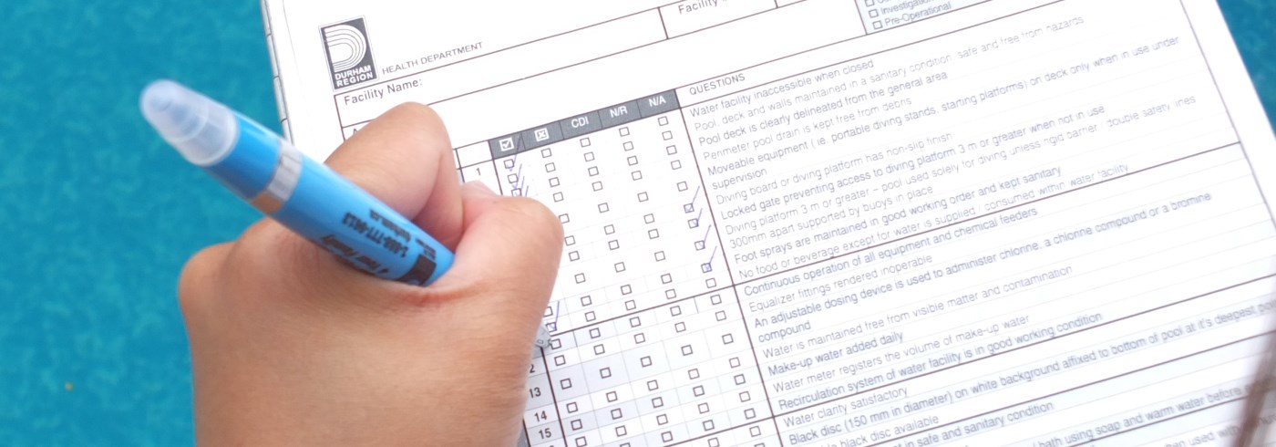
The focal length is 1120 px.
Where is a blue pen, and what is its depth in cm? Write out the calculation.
Location: (293, 185)
Edges: (142, 93), (440, 275)
Apparent span = √((440 - 142)² + (275 - 93)²) = 349 px
Physical span ≈ 5.2 cm
Distance = focal length × physical span / apparent span = 1120 × 5.2 / 349 = 16.7 cm
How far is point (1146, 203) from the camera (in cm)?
24.6
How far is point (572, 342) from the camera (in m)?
0.25
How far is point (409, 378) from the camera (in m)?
0.19
